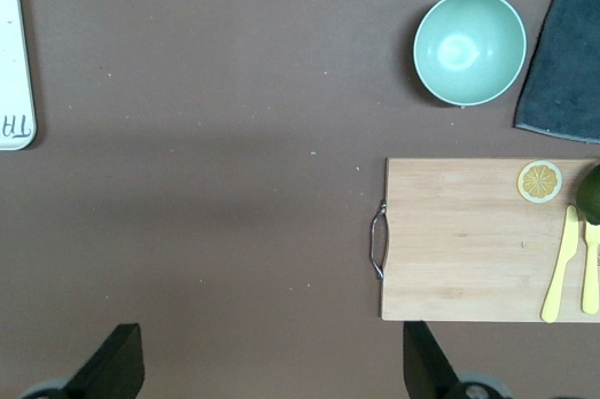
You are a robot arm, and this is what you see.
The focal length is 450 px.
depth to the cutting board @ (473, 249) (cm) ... 61.3
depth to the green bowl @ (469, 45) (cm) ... 56.2
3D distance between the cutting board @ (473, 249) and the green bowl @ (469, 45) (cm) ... 27.5
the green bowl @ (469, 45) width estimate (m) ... 0.134
